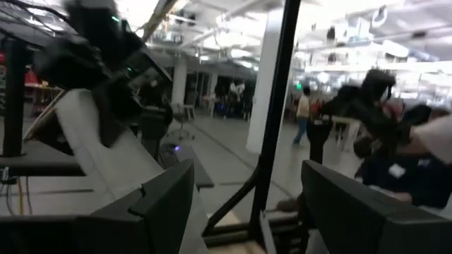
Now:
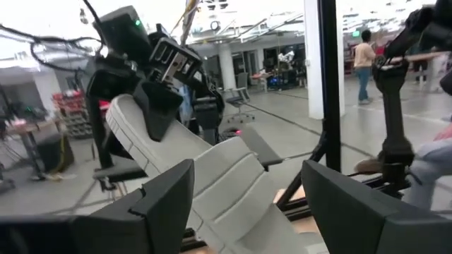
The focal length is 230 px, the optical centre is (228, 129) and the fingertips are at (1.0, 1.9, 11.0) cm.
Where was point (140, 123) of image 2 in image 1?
[94, 124]
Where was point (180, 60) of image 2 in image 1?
[152, 74]
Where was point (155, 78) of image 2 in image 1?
[121, 82]
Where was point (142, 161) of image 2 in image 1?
[88, 165]
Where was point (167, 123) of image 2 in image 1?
[120, 130]
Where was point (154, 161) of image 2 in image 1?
[101, 169]
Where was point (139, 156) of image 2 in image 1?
[86, 159]
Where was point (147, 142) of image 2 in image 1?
[98, 147]
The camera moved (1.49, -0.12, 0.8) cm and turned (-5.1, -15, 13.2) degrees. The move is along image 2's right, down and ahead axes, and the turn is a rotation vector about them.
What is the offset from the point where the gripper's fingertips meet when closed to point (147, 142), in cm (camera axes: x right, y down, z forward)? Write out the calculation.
Same point in image 1: (98, 147)
Lens distortion: too large to triangulate
Depth ≈ 23.9 cm
Right of the camera = (x - centre x) × depth / focal length = (147 - 228) × 23.9 / 230 = -8.4 cm
Down from the camera = (y - centre y) × depth / focal length = (142 - 129) × 23.9 / 230 = 1.4 cm
Offset = (right, down, depth) - fingertips = (-8.4, 1.4, 23.9) - (1.0, 1.9, 11.0) = (-9.4, -0.5, 12.9) cm
Between the fingers? no
